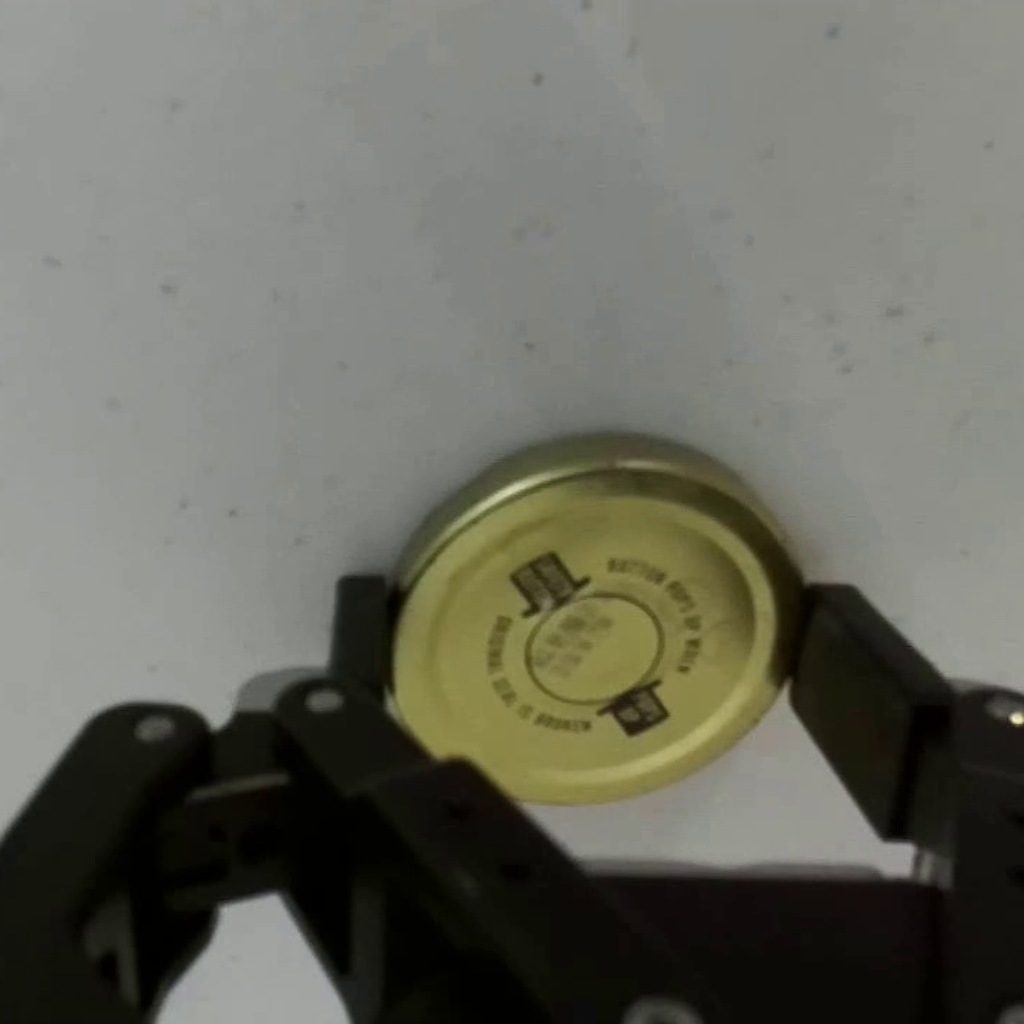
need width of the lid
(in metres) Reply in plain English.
From the image, the width of the lid is estimated at 0.061 m.
